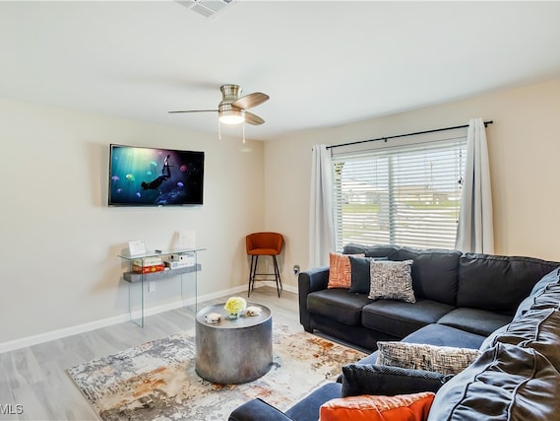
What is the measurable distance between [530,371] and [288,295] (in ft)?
13.9

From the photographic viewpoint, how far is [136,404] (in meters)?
2.29

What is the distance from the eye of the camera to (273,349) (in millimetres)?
3078

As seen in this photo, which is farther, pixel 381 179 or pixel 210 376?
pixel 381 179

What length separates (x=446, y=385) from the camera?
1.02m

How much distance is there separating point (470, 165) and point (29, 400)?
429cm

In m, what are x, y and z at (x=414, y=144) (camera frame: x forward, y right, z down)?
(3.88, 1.56, -0.76)

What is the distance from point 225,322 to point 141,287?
199 cm

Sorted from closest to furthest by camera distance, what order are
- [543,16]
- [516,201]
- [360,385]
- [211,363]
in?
[360,385]
[543,16]
[211,363]
[516,201]

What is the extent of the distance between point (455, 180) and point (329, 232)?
5.48 ft

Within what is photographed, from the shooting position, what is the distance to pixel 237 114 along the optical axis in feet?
9.60

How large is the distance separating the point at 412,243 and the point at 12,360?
4.26m

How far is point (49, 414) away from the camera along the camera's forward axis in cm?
220

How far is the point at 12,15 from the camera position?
1801mm

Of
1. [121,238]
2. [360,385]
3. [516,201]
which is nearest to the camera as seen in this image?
[360,385]

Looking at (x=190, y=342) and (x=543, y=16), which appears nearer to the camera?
(x=543, y=16)

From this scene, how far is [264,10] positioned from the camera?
1816 mm

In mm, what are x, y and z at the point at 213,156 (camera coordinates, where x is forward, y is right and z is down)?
(4908, -1001, -808)

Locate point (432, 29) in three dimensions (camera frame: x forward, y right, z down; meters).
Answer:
(2.06, 0.93, -1.11)

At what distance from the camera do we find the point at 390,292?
10.3ft

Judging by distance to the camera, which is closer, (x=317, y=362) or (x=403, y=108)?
(x=317, y=362)

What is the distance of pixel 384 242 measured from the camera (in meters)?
4.21

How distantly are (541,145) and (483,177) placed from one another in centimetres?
52
